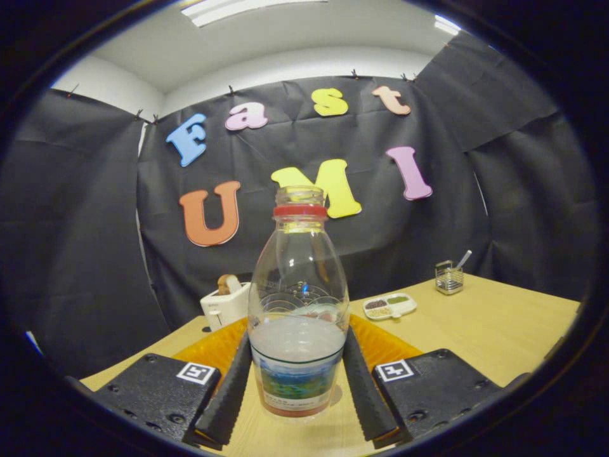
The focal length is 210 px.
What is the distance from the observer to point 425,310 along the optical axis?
0.47 meters

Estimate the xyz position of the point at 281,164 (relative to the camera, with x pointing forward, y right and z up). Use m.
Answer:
(0.889, -0.101, 0.328)

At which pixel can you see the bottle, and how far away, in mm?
(297, 304), 90 mm

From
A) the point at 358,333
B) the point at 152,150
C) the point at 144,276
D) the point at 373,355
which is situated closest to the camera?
the point at 373,355

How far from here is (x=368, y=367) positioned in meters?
0.07

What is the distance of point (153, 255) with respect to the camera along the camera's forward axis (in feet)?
2.70

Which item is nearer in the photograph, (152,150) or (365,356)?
(365,356)

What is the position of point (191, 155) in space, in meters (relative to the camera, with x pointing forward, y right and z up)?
(0.914, -0.582, 0.449)

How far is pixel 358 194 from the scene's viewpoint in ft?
2.80

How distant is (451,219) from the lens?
825 mm

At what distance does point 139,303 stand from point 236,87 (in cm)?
152.7

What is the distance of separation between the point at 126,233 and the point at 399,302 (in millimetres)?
1185

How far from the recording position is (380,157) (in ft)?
2.88

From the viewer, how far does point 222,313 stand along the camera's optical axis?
48.9 centimetres

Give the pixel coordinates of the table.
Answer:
(485, 331)

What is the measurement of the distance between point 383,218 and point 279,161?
535 millimetres

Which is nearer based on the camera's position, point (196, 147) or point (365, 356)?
point (365, 356)

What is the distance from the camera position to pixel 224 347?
0.09 metres

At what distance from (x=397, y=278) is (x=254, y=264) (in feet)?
1.97
